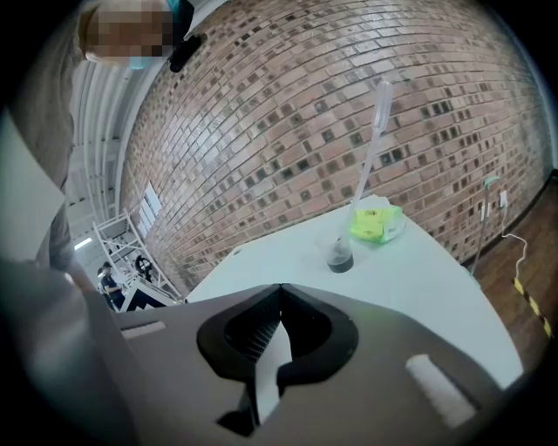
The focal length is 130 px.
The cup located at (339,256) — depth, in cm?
21.7 centimeters.
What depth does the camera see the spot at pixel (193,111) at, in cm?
54.4 centimeters.
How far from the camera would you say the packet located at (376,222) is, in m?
0.249 meters.
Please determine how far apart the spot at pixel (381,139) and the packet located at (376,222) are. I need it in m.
0.384 meters.
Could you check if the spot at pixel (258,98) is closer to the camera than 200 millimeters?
No.
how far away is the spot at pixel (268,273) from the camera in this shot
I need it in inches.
13.9 inches.
